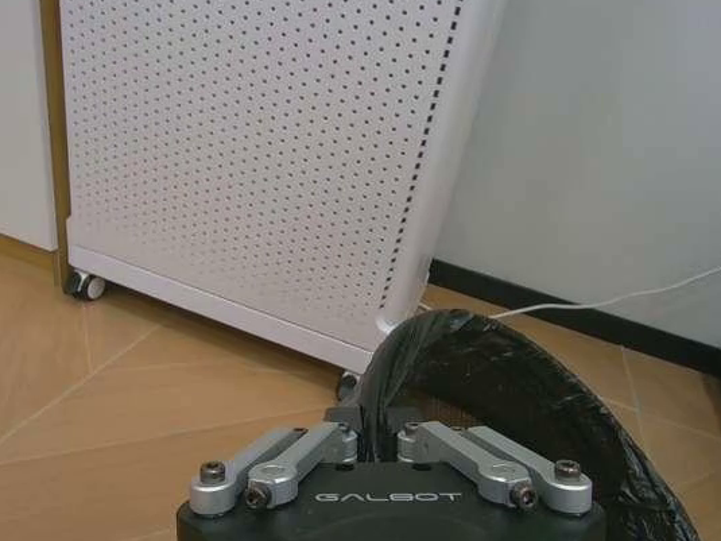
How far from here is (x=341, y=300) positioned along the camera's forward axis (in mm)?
724

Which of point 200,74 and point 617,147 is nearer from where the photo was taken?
point 200,74

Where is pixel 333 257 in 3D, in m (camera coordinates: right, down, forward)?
(-0.036, -0.017, 0.704)

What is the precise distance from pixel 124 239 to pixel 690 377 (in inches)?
43.21

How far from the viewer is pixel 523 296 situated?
115.8cm

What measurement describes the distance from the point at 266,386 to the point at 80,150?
0.444m

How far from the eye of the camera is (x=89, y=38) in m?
0.698

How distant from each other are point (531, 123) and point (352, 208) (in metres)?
0.538

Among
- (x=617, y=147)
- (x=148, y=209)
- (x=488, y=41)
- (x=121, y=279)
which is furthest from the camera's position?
(x=617, y=147)

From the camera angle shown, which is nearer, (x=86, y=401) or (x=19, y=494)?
(x=19, y=494)

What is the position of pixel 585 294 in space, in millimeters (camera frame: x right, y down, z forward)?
(474, 53, 1125)

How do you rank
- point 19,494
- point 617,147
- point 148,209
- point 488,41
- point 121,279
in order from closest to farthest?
point 19,494, point 488,41, point 148,209, point 121,279, point 617,147

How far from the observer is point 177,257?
0.784 m

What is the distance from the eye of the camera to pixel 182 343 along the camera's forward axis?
82.8cm

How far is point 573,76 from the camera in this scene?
38.82 inches

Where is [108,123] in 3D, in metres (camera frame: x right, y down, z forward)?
(-0.354, -0.206, 0.737)

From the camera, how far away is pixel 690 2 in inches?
35.29

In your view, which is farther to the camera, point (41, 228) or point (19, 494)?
point (41, 228)

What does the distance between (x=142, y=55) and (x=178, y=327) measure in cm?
41.4

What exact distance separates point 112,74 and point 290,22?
0.890ft

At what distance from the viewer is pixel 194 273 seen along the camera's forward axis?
0.786 m

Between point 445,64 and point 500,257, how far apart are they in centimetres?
63.6

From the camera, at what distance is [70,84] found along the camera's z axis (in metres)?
0.733
